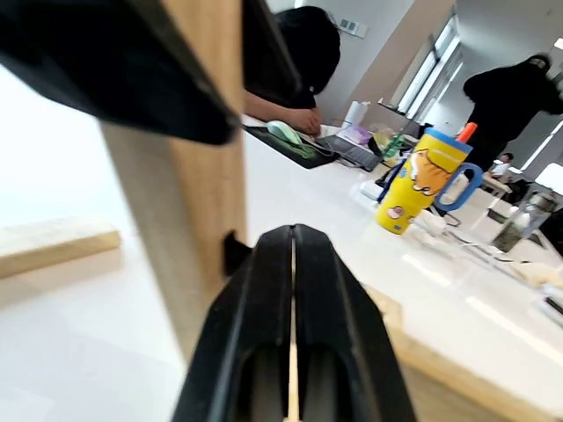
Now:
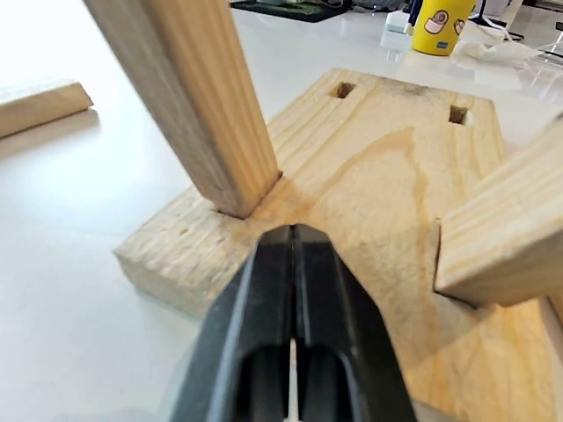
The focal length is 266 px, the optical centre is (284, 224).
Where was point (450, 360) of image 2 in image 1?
out of view
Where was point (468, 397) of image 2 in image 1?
out of view
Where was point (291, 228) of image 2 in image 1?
on the gripper
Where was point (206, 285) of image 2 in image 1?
out of view
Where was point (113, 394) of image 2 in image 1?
out of view
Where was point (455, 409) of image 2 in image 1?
out of view
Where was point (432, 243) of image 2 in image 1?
out of view
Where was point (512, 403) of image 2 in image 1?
out of view
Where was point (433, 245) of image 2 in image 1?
out of view
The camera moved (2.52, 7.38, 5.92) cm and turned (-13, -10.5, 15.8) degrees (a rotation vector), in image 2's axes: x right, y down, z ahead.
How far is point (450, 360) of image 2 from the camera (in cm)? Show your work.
Match in image 1: out of view, so can't triangulate
Estimated depth ≈ 7.7 cm
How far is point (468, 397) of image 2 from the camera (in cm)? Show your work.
Match in image 1: out of view, so can't triangulate
Estimated depth ≈ 7.1 cm
